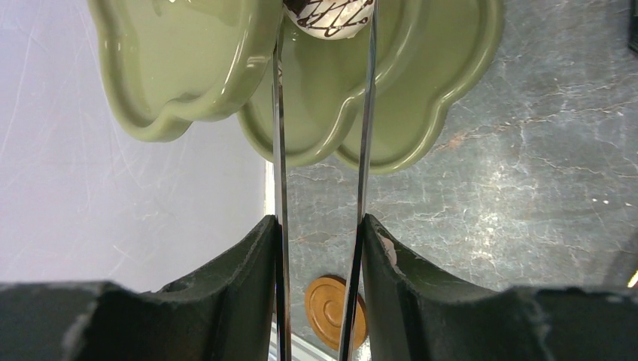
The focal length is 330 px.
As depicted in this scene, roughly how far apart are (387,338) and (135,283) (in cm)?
47.7

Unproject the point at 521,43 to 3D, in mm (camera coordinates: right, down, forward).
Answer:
(180, -125, 293)

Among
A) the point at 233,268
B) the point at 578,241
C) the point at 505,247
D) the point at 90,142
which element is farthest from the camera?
the point at 90,142

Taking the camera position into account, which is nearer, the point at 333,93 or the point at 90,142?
the point at 333,93

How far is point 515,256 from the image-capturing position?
31.8 cm

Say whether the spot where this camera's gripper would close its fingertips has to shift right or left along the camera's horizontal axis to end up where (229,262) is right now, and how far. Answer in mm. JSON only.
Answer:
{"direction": "left", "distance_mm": 25}

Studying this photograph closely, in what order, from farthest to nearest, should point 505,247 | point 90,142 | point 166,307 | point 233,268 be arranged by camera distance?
point 90,142, point 505,247, point 233,268, point 166,307

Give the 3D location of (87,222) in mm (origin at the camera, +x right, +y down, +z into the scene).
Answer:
(-289, 51, 393)

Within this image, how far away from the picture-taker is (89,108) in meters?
0.38

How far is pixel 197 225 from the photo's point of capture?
513mm

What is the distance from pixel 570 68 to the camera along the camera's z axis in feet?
0.90

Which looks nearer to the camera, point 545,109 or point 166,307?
point 166,307

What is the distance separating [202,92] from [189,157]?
0.33 meters

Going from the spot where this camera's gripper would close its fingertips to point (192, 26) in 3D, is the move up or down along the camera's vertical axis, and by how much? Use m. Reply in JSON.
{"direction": "up", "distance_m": 0.106}

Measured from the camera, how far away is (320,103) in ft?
0.88

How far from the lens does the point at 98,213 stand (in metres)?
0.40

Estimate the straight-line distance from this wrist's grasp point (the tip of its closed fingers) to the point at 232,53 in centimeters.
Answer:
9.1

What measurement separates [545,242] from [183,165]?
456mm

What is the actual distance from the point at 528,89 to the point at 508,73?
0.078 ft

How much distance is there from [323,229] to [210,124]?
9.30 inches

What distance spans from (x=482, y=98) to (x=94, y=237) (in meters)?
0.48

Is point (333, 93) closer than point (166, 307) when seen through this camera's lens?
No

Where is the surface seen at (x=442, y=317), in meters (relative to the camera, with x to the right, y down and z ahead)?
(0.017, 0.019, 0.046)

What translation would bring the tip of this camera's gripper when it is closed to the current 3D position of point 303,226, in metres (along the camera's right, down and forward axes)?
(-0.029, 0.050, 0.345)

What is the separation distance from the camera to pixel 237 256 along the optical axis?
0.311ft

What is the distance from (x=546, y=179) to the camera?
0.29 meters

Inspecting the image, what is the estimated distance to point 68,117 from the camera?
0.36m
